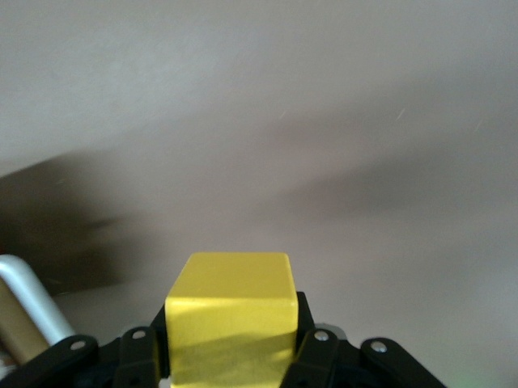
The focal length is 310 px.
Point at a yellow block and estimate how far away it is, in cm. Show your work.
Location: (232, 307)
Endpoints: (166, 320), (297, 320)
Size in pixels = 297 - 166 = 131 px
Real size ≈ 4.9 cm
Distance from the camera = focal length · real size / size in pixels = 310 · 4.9 / 131 = 11.6 cm
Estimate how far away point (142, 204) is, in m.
0.380
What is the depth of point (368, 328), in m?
0.439
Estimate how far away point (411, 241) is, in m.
0.393
